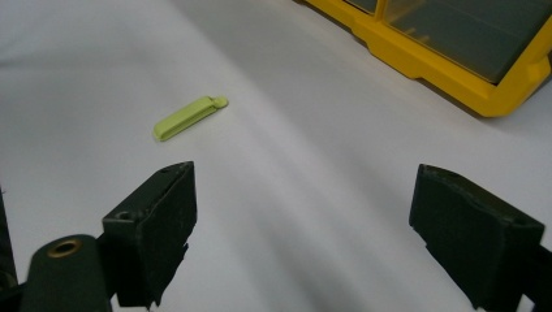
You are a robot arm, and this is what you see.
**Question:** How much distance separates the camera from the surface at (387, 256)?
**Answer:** 16.9 centimetres

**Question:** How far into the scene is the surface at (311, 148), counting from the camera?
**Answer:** 21.8 centimetres

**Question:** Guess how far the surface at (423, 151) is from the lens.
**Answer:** 20.8 centimetres

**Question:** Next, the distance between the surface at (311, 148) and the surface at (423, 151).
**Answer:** 8.2 centimetres

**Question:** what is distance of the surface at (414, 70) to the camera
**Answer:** 24.3 centimetres

